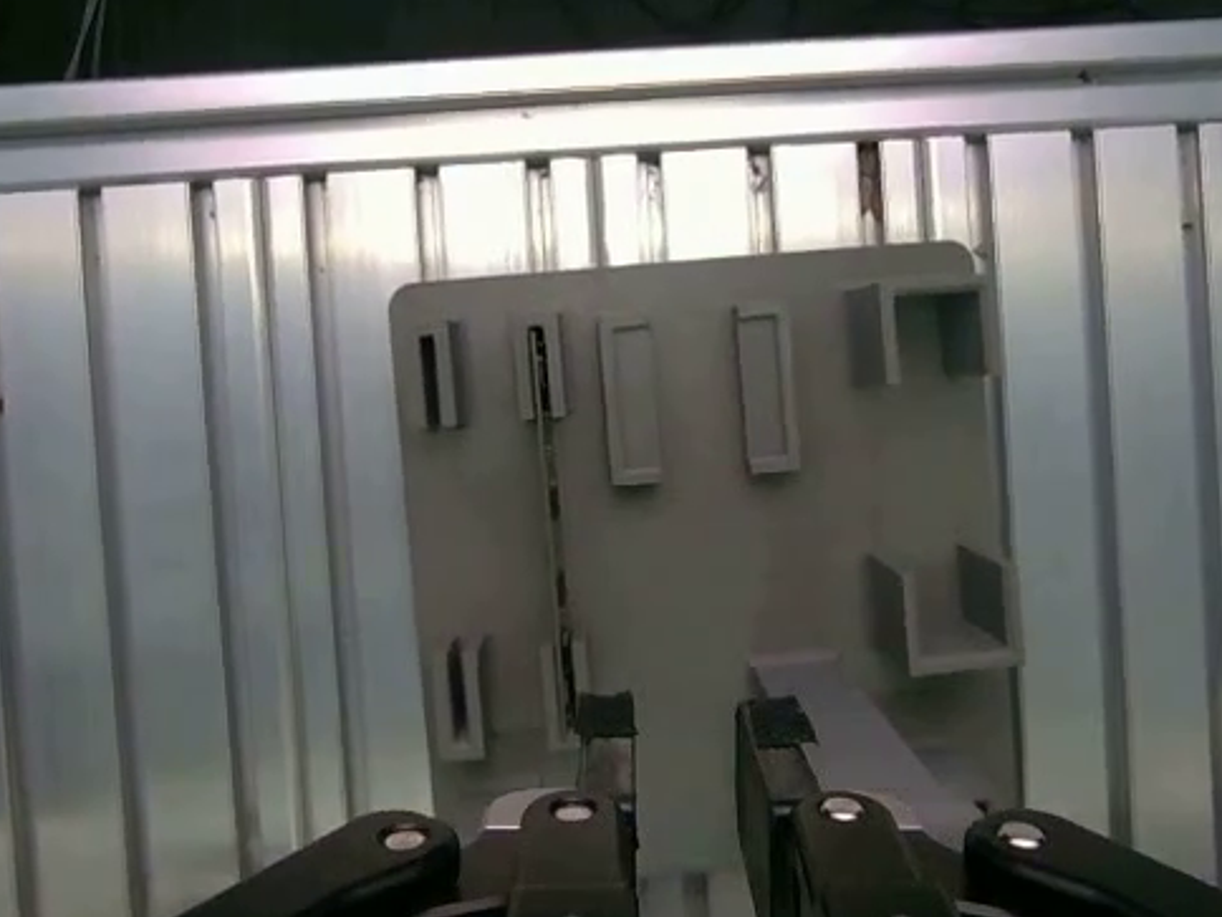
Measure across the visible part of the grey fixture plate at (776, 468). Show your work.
Actual span ≈ 20.7 cm
Edge pixels: (414, 588), (1001, 541)
Apparent span = √((1001 − 414)² + (588 − 541)²) = 589 px
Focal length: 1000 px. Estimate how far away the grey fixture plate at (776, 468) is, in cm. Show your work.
Depth = focal length × actual span / apparent span = 1000 × 20.7 / 589 = 35.1 cm
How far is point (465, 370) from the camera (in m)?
0.346
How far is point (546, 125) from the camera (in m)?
0.356
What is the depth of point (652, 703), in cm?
35.0
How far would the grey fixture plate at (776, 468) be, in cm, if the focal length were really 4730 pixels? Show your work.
Depth = focal length × actual span / apparent span = 4730 × 20.7 / 589 = 166.2 cm
